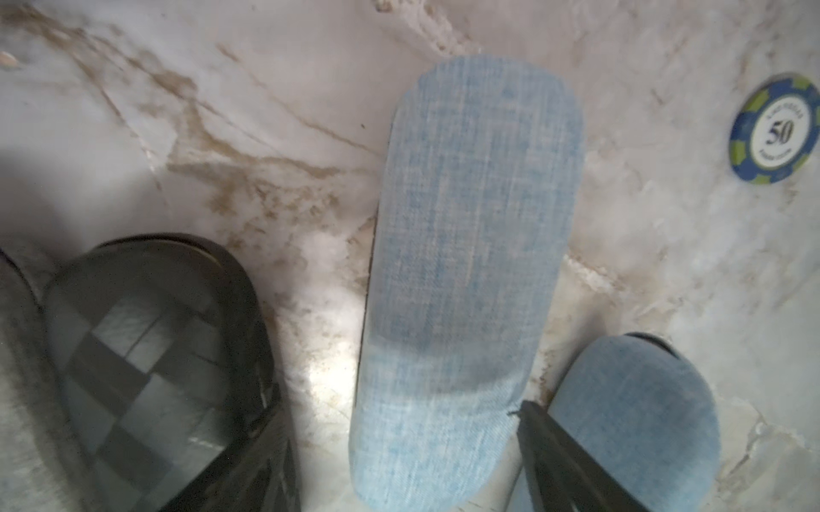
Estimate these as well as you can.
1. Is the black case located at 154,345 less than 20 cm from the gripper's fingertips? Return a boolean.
True
